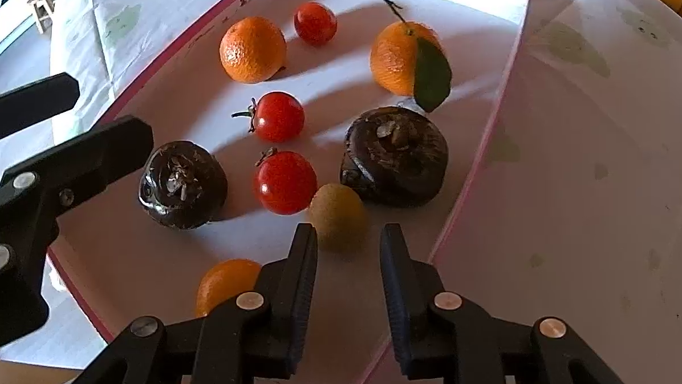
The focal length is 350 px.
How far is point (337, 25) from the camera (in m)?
0.233
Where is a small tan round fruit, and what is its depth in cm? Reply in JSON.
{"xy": [337, 217], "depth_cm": 13.8}
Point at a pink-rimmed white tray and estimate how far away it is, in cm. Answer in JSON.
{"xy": [125, 266], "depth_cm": 14.8}
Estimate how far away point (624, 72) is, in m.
0.202
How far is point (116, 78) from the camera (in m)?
0.230
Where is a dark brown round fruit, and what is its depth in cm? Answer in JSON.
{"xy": [182, 184], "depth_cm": 14.4}
